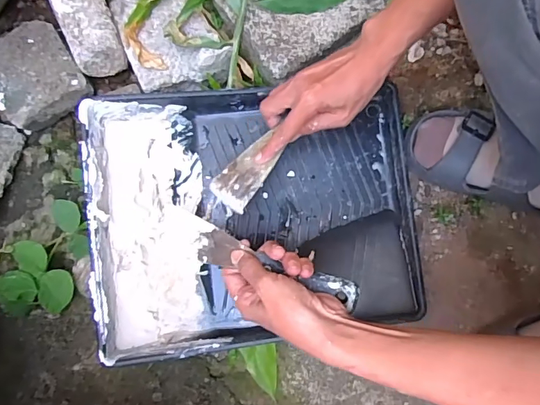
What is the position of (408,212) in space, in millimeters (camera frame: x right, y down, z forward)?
(161, 11, 511)

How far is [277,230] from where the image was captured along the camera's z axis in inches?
20.57

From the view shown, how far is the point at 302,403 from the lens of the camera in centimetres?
51.5

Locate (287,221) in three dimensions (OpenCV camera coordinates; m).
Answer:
(0.020, 0.023, 0.524)

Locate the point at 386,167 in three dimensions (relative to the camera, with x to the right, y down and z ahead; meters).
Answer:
(0.141, -0.042, 0.534)

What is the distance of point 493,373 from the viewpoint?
281 mm

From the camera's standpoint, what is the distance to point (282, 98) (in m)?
0.445

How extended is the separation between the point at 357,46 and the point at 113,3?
33.3 centimetres

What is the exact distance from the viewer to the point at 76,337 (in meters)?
0.529

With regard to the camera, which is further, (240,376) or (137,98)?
(240,376)

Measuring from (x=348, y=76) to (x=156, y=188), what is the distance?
26.4 centimetres

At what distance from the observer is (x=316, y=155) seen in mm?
528

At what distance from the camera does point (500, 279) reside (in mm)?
540

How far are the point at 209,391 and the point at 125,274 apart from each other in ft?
0.545

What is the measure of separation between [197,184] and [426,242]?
0.959 ft

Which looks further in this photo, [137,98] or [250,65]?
[250,65]

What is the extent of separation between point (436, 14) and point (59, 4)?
0.437 m

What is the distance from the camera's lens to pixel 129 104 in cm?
48.5

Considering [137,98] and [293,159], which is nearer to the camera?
[137,98]

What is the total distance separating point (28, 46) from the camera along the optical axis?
56.3cm

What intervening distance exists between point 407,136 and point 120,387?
0.449 metres
